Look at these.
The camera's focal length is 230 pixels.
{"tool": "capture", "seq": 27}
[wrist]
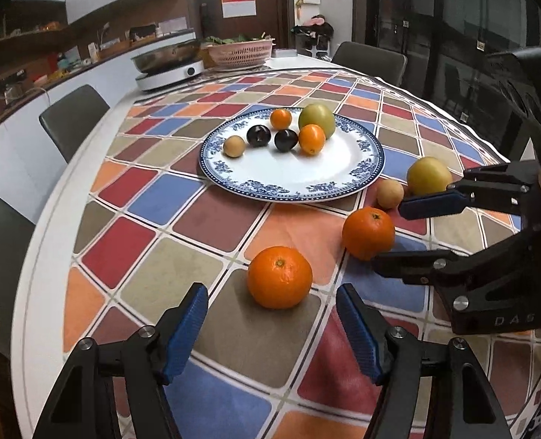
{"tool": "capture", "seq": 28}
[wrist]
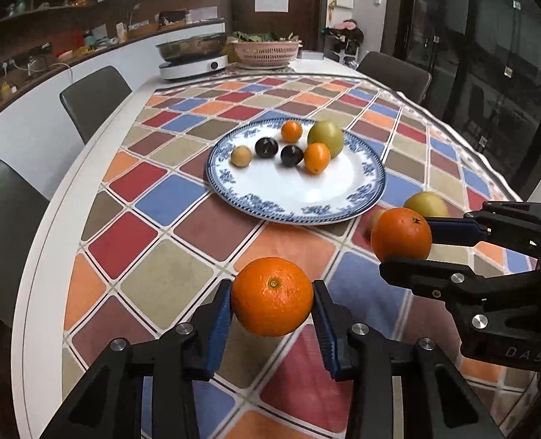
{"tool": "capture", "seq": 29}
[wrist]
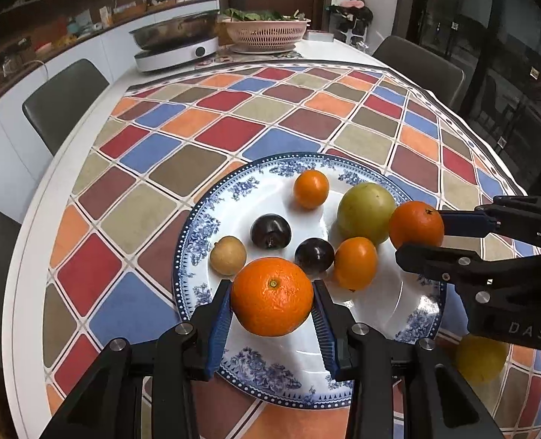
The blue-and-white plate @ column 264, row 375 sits 11.6cm from the camera.
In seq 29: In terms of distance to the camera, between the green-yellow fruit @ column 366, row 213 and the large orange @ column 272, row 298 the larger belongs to the green-yellow fruit.
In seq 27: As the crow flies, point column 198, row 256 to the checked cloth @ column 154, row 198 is 10.0cm.
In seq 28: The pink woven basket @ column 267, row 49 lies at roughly 58.1cm from the camera.
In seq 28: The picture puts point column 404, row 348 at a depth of 6.4cm.
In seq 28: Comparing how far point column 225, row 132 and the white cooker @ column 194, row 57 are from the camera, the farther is the white cooker @ column 194, row 57.
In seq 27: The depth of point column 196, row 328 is 9.8cm.
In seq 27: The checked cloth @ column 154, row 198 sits 22.5cm from the camera.
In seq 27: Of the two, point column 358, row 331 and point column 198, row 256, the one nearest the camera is point column 358, row 331.
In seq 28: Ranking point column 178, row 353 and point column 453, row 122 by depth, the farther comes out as point column 453, row 122.
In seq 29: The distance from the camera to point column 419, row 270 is 11.4cm.
